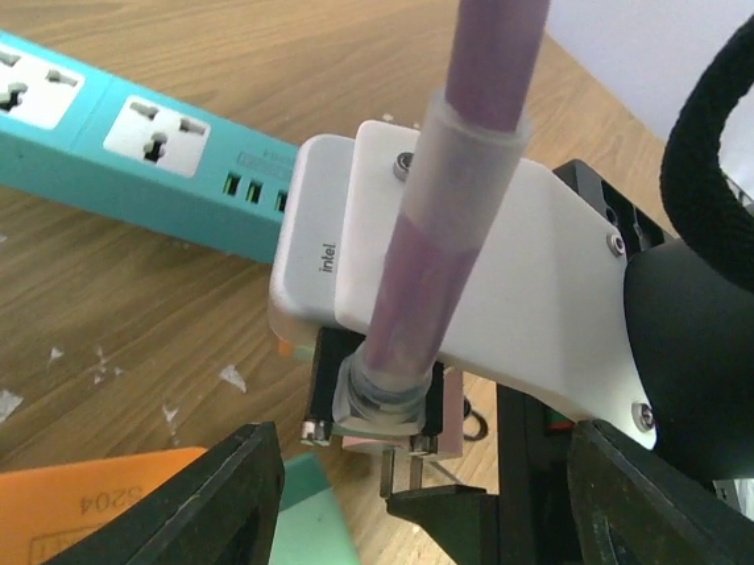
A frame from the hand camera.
1. Identify which of the orange block at pixel x=54, y=506 and the teal power strip at pixel x=92, y=141 is closer to the gripper's fingertips.
orange block
2. If the robot picked up the orange block at pixel x=54, y=506 and set it down at the plug at pixel x=153, y=134, would the object move farther from the camera or closer to the camera?
farther
3. Determine whether the gripper fingers lie to the left or right of the plug at pixel x=153, y=134 in image coordinates.
right
4. Regarding the picture, is the orange block at pixel x=54, y=506 down or up from the plug at pixel x=153, y=134?
down
